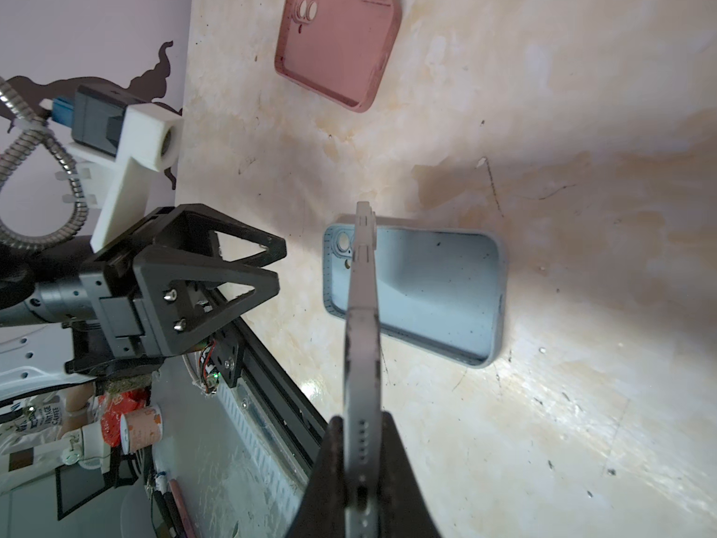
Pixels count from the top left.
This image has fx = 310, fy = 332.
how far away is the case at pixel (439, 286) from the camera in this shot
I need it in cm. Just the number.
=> 20.2
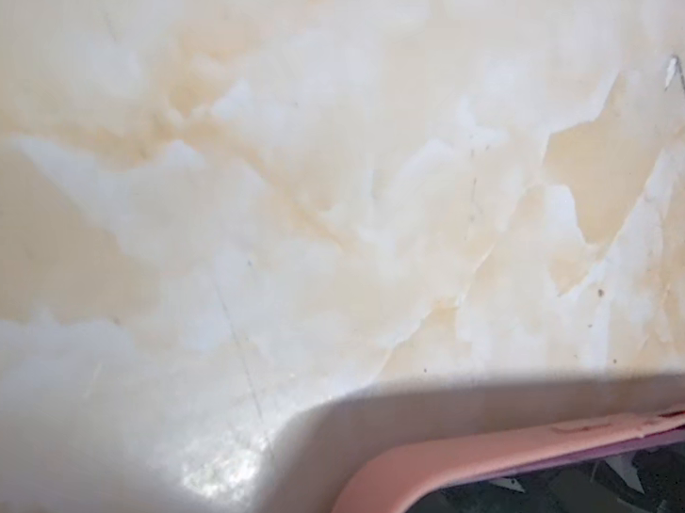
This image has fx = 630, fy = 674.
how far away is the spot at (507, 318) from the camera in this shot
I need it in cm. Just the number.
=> 11.9
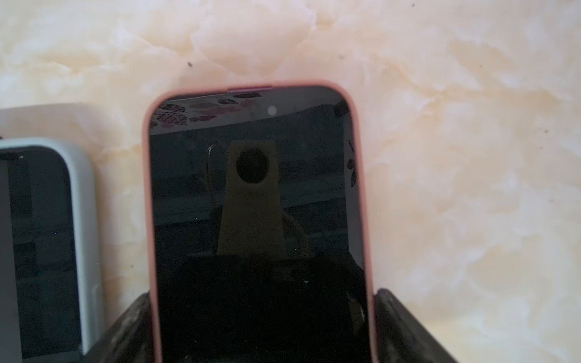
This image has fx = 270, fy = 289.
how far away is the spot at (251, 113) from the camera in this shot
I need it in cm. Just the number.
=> 9.0
